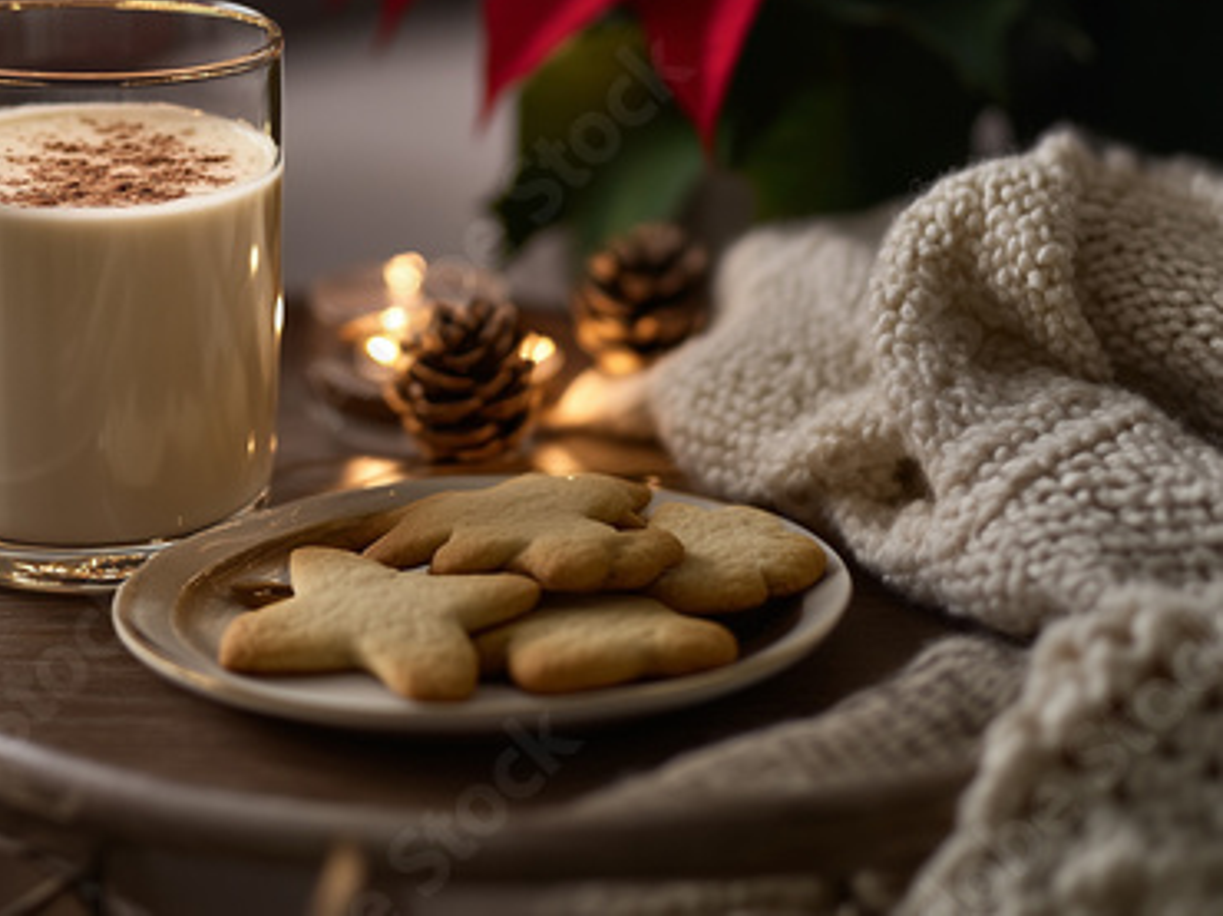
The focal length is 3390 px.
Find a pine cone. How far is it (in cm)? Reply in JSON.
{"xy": [467, 381], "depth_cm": 86.1}
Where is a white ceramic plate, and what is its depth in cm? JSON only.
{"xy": [259, 563], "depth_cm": 77.4}
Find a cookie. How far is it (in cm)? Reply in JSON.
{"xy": [533, 534], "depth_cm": 75.1}
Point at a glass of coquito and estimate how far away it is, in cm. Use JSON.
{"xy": [84, 279], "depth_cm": 76.7}
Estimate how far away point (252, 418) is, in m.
0.804
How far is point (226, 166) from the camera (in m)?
0.794
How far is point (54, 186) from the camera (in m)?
0.775
